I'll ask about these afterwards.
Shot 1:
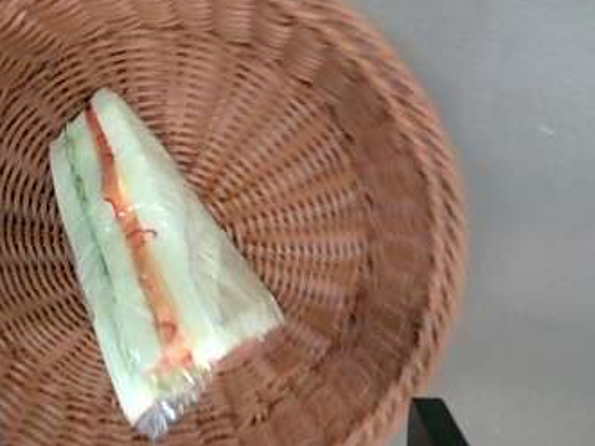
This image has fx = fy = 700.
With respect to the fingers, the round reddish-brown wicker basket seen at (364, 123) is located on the right.
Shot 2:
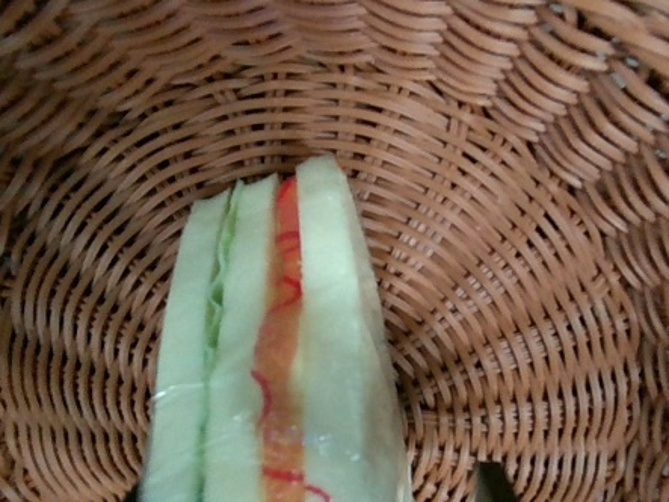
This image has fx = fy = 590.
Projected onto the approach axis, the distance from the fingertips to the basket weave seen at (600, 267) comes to twenty-five millimetres.
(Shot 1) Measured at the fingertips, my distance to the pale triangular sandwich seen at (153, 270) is one hundred twenty-five millimetres.
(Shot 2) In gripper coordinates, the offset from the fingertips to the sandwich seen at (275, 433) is nine millimetres to the left, thirty millimetres up and forty millimetres back.
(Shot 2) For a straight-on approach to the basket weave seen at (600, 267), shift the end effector eighty-one millimetres to the right and fifty-six millimetres up.
